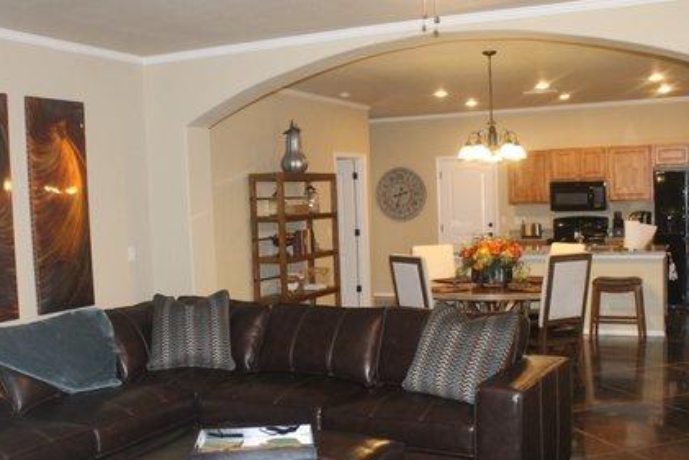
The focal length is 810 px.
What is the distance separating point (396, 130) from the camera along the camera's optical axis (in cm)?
1155

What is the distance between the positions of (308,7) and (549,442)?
278 cm

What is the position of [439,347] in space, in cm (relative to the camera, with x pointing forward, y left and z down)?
(411, -48, 59)

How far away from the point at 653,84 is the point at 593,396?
4590 mm

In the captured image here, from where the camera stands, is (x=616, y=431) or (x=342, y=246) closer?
(x=616, y=431)

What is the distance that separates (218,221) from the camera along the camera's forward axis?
6.85 metres

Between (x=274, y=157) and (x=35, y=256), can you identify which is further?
(x=274, y=157)

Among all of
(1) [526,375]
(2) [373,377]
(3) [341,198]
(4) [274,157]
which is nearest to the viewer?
(1) [526,375]

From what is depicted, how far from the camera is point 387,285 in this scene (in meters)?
11.6

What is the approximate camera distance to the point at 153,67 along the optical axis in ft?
20.5

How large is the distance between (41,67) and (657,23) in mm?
3872

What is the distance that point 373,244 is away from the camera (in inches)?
465

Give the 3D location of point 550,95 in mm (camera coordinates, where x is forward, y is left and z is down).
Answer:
(9696, -2422, -1576)

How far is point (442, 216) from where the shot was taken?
11.3 m

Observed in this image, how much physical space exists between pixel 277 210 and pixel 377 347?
9.51ft

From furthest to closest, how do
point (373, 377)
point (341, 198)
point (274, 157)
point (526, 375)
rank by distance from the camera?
1. point (341, 198)
2. point (274, 157)
3. point (373, 377)
4. point (526, 375)

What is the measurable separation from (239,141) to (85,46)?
6.13 ft

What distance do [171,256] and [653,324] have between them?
187 inches

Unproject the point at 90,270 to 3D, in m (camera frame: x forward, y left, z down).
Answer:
(5.69, 1.79, 0.29)

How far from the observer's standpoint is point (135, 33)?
211 inches

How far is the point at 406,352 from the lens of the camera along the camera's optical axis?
446 cm

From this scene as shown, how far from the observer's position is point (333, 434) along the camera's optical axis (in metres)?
3.49
